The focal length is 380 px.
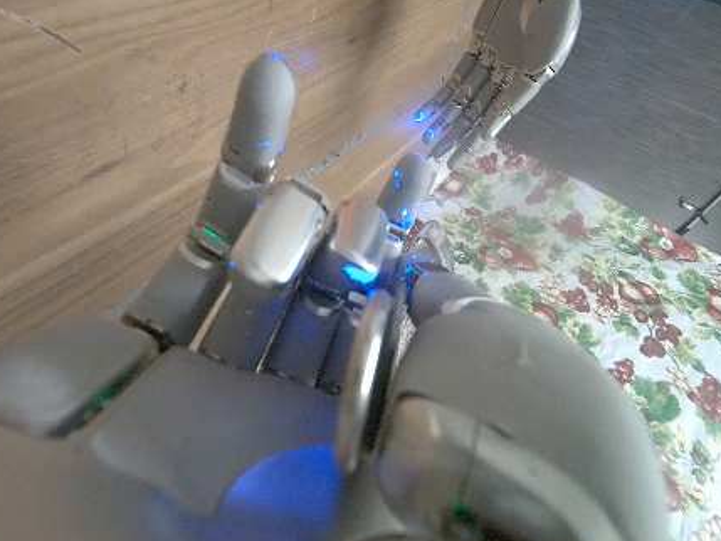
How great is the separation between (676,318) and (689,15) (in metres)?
1.270

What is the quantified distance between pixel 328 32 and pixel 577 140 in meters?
1.782

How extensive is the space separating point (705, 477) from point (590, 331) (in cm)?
24.8

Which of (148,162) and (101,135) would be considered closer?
(101,135)

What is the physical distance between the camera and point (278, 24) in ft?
1.014

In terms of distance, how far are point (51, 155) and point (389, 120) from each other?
1.610 feet

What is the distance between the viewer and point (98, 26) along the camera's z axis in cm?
19.8

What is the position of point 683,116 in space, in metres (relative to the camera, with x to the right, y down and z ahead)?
(1.259, -0.555, 1.600)

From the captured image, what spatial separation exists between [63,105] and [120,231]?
9.4 cm

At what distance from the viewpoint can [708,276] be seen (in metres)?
0.896

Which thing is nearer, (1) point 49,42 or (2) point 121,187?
(1) point 49,42

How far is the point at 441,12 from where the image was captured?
1.892 ft

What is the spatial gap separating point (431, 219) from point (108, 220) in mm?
739

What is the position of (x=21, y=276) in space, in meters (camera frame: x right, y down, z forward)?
(-0.217, 0.004, 0.223)

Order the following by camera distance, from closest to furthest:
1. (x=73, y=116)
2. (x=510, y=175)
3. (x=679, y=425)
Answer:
1. (x=73, y=116)
2. (x=679, y=425)
3. (x=510, y=175)

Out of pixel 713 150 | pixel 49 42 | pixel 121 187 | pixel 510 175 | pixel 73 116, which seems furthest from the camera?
pixel 713 150

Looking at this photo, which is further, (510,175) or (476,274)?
(510,175)

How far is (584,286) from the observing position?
0.822 metres

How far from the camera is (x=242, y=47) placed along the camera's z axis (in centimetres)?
28.9

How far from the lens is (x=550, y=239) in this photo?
91.1cm

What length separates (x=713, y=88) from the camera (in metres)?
1.528

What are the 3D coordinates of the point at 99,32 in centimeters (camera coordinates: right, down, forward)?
(-14.4, -12.1, 19.9)

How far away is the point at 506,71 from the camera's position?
400 millimetres
